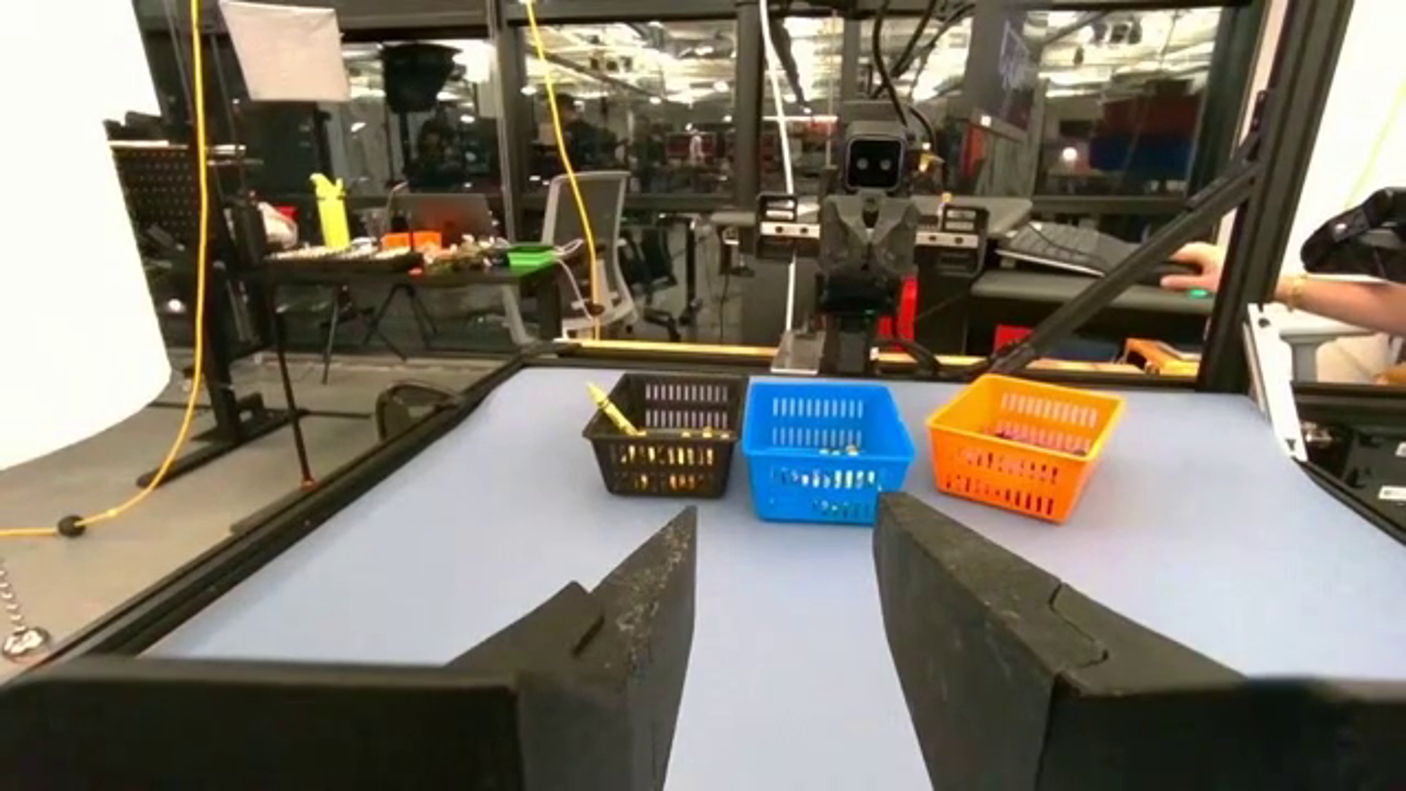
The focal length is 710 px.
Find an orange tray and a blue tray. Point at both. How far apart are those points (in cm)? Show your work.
Orange tray: at (1002, 416), depth: about 61.3 cm
Blue tray: at (838, 464), depth: about 45.8 cm
Difference across the image: about 17.3 cm
Depth difference = 61.3 - 45.8 = 15.5 cm
Straight-line distance = sqrt(difference across the image^2 + depth difference^2) = sqrt(17.3^2 + 15.5^2) = 23.2 cm
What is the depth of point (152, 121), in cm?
204.7
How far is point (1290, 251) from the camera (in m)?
0.653
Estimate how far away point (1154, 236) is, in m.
0.661
